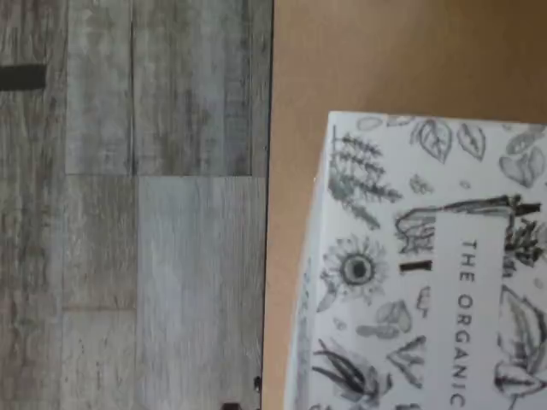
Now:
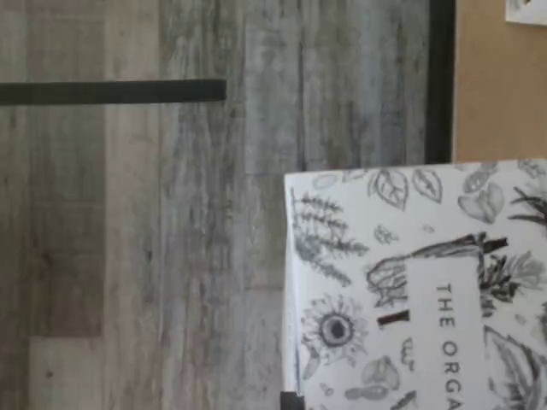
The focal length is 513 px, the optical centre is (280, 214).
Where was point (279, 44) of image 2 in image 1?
[107, 24]
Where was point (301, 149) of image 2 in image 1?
[131, 144]
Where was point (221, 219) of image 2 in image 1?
[37, 227]
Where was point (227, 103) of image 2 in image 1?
[47, 92]
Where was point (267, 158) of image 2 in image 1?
[91, 155]
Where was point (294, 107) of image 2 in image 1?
[123, 95]
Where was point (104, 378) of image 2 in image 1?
out of view
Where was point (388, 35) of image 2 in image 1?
[231, 14]
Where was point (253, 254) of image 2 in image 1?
[73, 267]
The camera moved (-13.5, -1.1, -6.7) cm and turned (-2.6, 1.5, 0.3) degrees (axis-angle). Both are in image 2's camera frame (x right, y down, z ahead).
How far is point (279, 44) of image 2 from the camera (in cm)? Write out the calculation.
Match in image 1: (107, 24)
Lens distortion: small
Corrected for the turn = (107, 24) rotated by (2.6, -1.5, -0.3) degrees = (88, -4)
Parallax in x = 88 - 279 = -191 px
Pixels from centre = 88 - 280 = -192 px
Depth = (focal length · move right - pixels from centre · move ahead) / parallax = (513 · (-13.5) - (-192) · (-6.7)) / (-191) = (-6925.5 - 1286.4) / (-191) = -8211.9 / (-191) = 43.0 cm
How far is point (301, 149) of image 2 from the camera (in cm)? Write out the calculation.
Match in image 1: (131, 144)
Lens distortion: small
Corrected for the turn = (131, 144) rotated by (2.6, -1.5, -0.3) degrees = (115, 120)
Parallax in x = 115 - 301 = -186 px
Pixels from centre = 115 - 280 = -165 px
Depth = (focal length · move right - pixels from centre · move ahead) / parallax = (513 · (-13.5) - (-165) · (-6.7)) / (-186) = (-6925.5 - 1105.5) / (-186) = -8031 / (-186) = 43.2 cm
